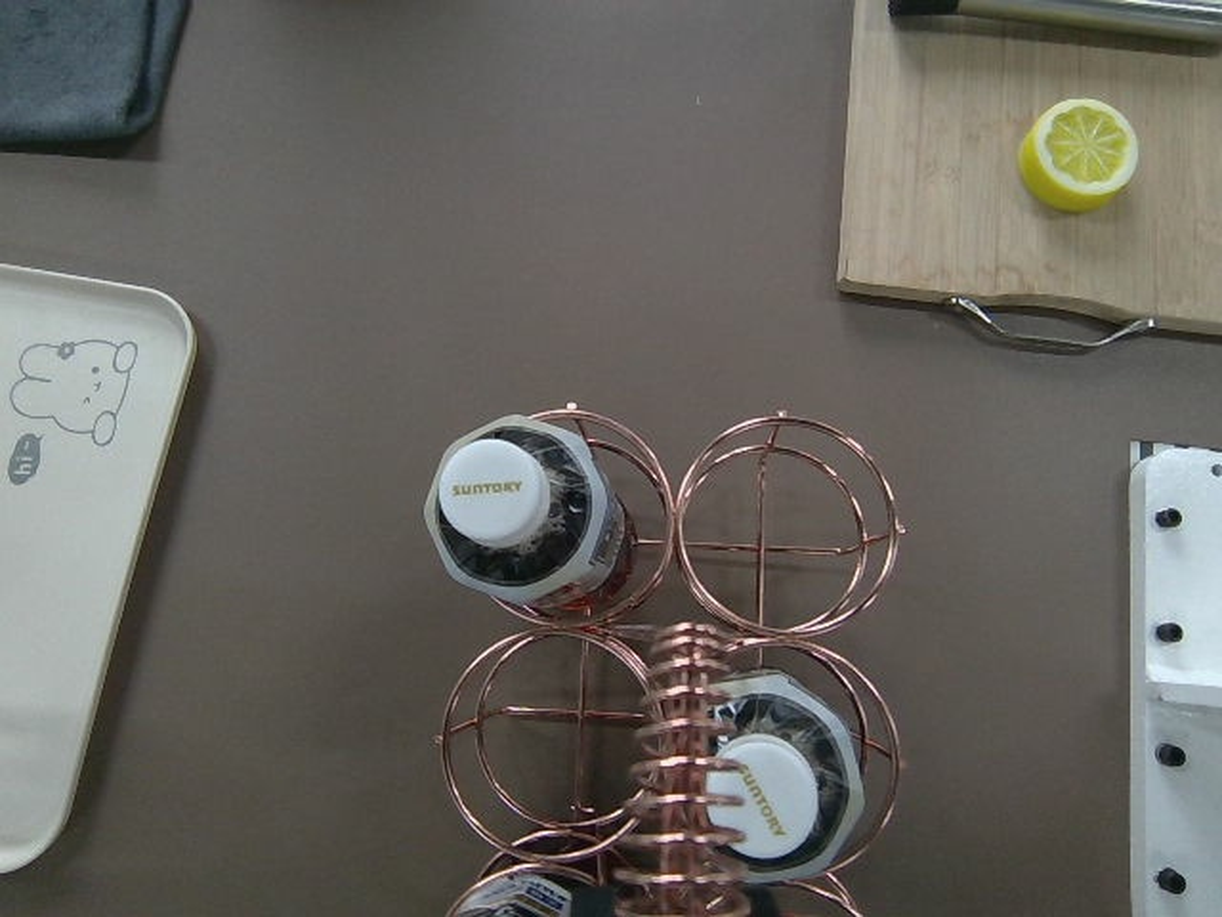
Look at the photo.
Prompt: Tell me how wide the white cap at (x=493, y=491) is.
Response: 4.0 cm.

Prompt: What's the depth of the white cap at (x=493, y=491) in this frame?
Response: 30.8 cm.

